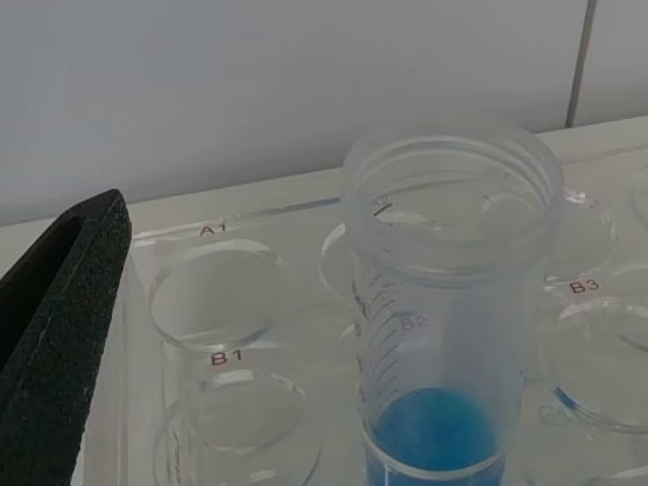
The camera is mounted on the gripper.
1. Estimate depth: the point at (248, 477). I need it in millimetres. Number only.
143
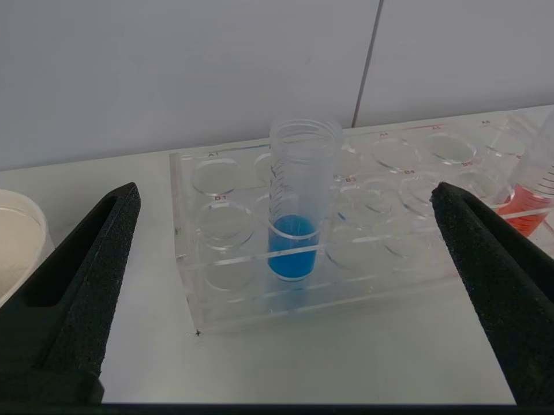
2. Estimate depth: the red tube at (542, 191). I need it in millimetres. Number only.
215
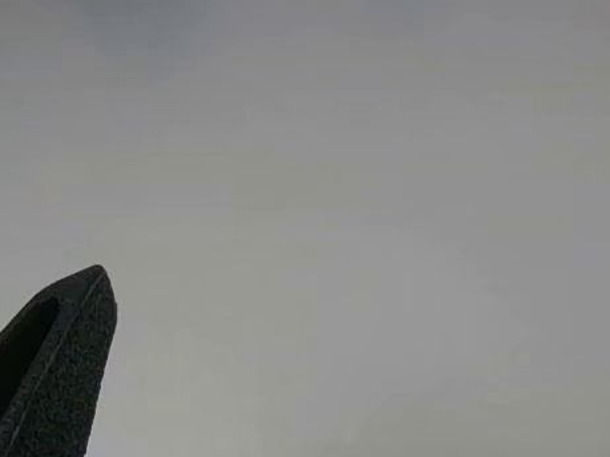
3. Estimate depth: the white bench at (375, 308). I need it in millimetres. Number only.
305
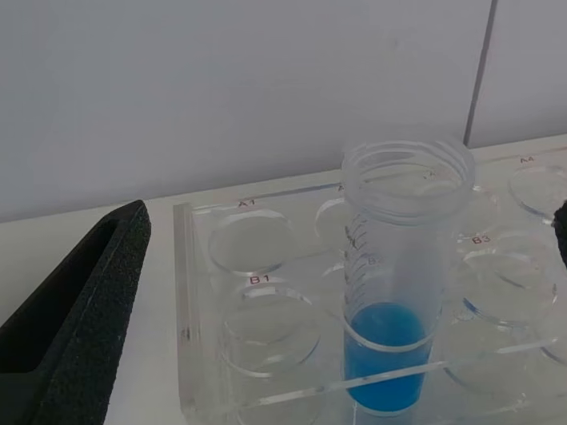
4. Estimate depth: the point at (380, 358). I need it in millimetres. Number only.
149
